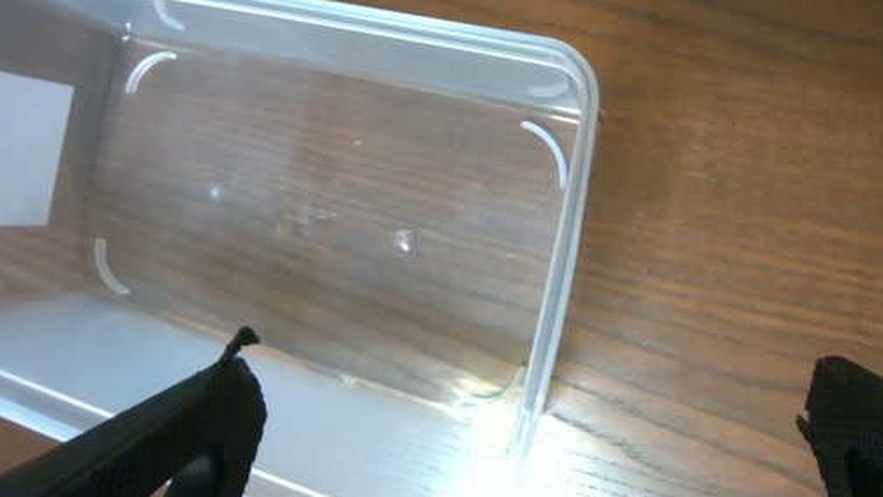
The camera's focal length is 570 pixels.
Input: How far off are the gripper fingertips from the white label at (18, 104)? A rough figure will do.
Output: 14 inches.
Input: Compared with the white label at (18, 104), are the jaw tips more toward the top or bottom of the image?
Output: Bottom.
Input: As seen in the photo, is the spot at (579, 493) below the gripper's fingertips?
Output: Yes.
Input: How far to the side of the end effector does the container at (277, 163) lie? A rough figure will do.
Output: 6 inches left.
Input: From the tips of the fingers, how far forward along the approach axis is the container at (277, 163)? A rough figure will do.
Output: 9 inches.
